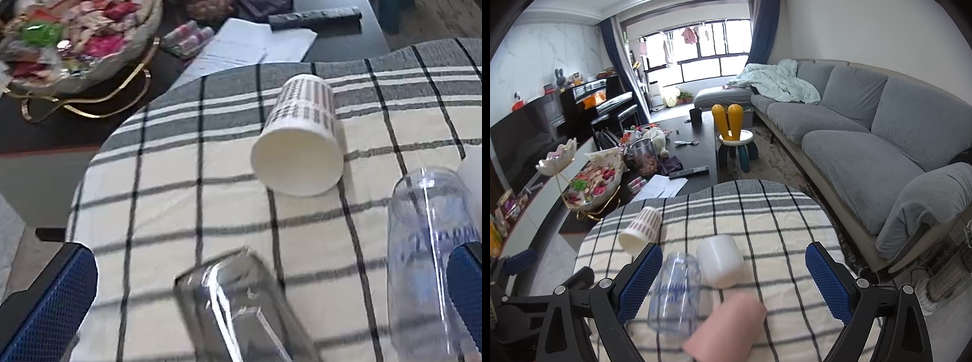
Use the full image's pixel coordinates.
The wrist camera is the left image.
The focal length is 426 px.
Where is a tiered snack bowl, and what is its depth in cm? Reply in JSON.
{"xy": [69, 42], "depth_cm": 59.9}
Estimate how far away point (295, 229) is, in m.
0.341
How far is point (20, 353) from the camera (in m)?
0.063
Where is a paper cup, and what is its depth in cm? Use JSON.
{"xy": [301, 139], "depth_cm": 32.5}
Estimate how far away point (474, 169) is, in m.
0.299
